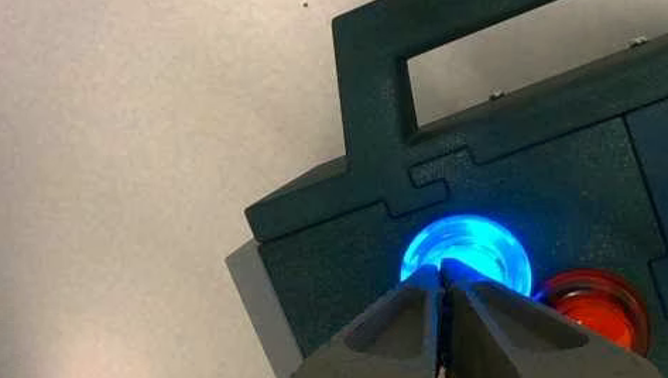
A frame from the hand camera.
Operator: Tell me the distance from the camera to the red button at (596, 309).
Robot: 139 millimeters
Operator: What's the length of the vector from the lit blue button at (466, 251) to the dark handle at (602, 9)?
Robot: 125 millimeters
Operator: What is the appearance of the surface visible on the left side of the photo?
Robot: It is a plain, smooth, pale beige surface.
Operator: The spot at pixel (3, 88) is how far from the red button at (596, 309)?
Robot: 253 millimeters
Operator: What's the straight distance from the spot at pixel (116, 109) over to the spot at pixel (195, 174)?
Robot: 43 millimeters
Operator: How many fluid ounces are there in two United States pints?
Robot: There are 32 fluid ounces in two United States pints.
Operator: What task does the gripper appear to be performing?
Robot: The gripper appears to be pressing or approaching a button on a dark case.
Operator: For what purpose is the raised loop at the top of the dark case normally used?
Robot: Carrying the case by hand
